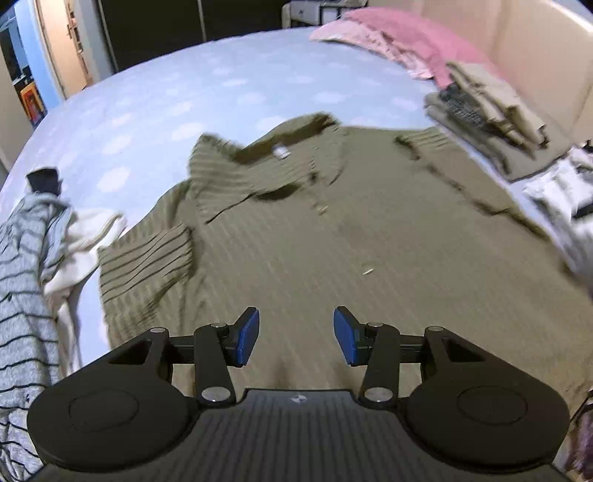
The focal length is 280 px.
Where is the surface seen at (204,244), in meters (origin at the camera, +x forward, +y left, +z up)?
(0.310, 0.110, 0.002)

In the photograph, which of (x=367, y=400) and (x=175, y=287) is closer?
(x=367, y=400)

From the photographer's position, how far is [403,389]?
0.211 m

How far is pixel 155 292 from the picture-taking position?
0.827ft

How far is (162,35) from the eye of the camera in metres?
1.425

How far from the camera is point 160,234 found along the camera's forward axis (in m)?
0.292

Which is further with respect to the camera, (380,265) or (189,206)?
(189,206)

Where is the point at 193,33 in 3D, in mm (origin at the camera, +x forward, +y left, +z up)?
(1527, 812, 1625)

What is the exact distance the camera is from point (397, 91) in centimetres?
61.9

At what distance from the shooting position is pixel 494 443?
0.035 m

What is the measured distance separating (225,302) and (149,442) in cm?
23.5

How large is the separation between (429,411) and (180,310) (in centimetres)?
25.2

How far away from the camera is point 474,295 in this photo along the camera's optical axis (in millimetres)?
266

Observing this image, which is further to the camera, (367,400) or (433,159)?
(433,159)

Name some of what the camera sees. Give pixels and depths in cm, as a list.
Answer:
- striped shirt (333, 260): 29.6 cm
- dotted bedsheet (222, 81): 64.4 cm

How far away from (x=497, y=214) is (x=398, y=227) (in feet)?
0.625

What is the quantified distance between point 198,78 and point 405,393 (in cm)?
88.7

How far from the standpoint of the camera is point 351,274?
11.25 inches
